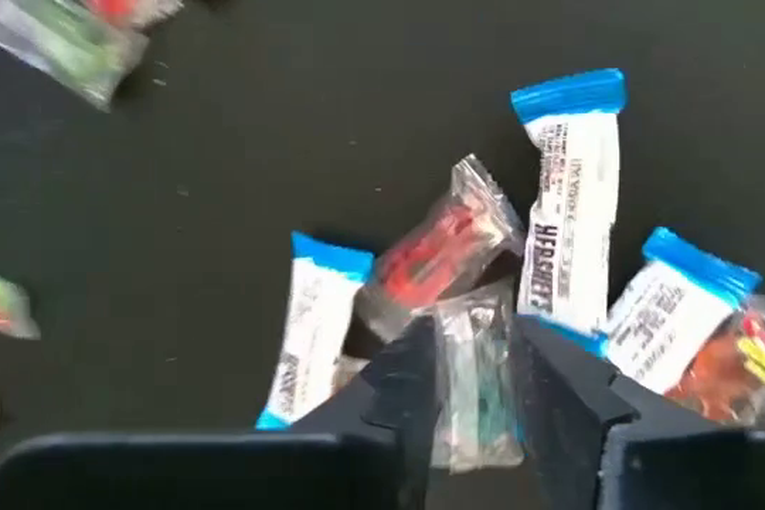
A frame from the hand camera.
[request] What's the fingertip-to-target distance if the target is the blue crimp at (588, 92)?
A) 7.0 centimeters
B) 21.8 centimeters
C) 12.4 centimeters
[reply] A)
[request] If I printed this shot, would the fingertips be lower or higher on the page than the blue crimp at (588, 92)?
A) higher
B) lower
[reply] B)
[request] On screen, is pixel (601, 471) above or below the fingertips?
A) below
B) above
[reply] A)
